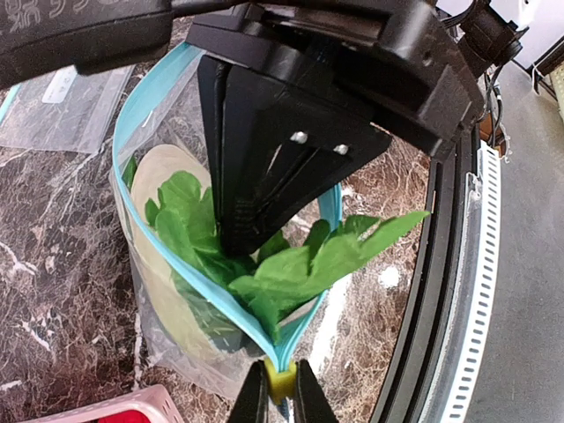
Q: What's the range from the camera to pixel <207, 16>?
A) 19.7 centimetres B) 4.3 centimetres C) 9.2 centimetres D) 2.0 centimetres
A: C) 9.2 centimetres
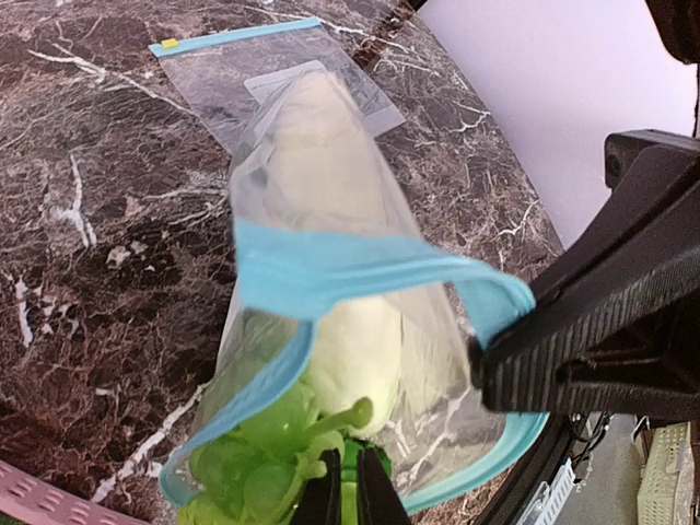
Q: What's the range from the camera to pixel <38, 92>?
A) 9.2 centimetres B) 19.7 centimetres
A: B) 19.7 centimetres
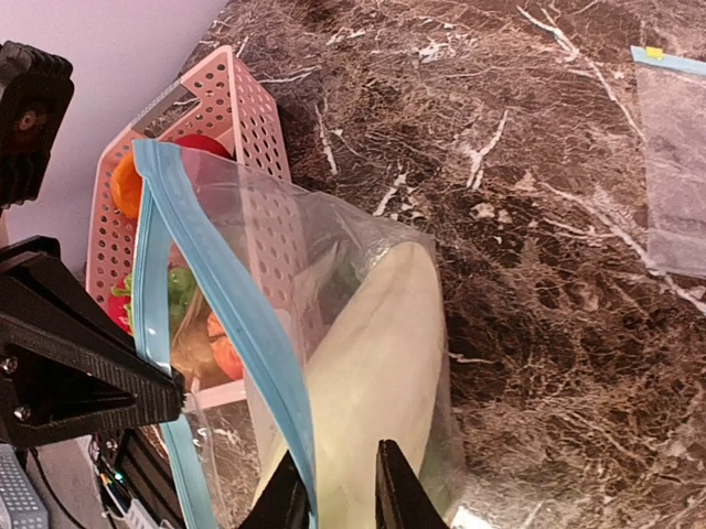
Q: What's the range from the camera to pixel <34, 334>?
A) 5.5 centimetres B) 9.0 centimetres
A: B) 9.0 centimetres
